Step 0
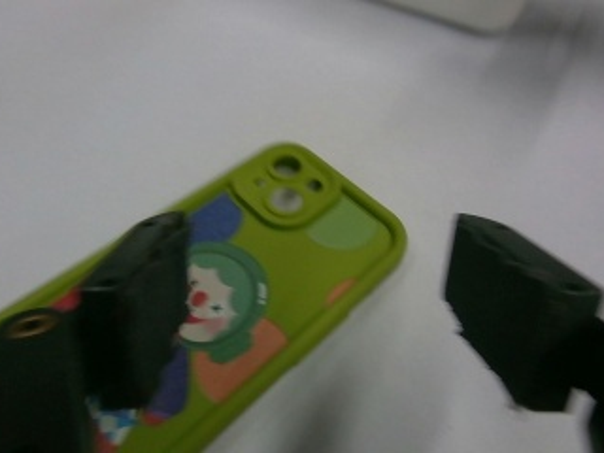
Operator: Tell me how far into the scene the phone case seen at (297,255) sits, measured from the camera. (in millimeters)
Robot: 151
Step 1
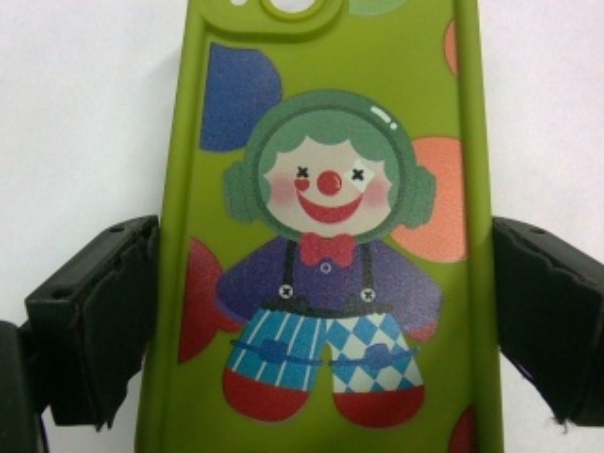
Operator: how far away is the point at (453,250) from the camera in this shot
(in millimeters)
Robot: 86
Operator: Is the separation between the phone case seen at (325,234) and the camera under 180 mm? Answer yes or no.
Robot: yes
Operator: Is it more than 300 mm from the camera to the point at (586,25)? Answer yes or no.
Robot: no
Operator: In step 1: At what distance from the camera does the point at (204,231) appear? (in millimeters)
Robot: 86
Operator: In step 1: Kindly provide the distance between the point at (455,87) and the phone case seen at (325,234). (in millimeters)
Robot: 46
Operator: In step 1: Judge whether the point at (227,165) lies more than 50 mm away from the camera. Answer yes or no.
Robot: yes
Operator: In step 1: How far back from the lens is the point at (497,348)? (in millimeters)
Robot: 83
